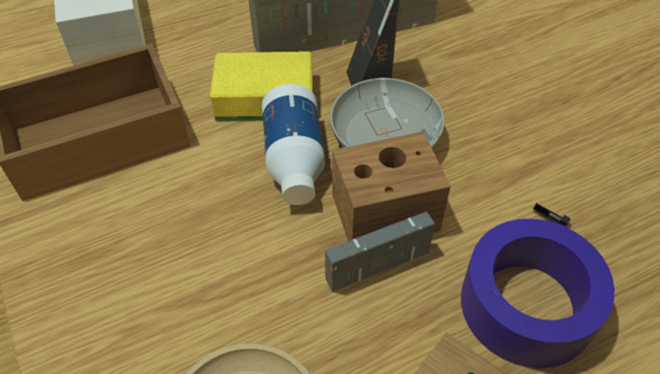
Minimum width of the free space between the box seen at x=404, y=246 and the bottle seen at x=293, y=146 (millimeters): 70 mm
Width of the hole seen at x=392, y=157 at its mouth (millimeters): 25 mm
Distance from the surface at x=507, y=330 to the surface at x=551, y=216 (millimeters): 153 mm
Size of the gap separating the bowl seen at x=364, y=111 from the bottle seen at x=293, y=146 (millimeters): 11 mm
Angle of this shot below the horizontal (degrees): 52 deg
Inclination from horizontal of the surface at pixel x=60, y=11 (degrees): 0 deg
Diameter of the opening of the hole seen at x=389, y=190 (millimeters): 8 mm
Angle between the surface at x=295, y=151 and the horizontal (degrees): 33 deg
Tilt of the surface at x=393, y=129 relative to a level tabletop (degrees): 0 deg
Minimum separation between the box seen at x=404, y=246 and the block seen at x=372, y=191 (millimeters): 6 mm
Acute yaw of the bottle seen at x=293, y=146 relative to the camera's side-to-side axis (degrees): 84 deg
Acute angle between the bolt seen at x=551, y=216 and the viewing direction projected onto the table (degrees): 50 deg
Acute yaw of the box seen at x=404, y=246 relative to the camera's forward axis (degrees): 66 deg
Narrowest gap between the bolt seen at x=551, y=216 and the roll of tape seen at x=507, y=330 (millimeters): 30 mm
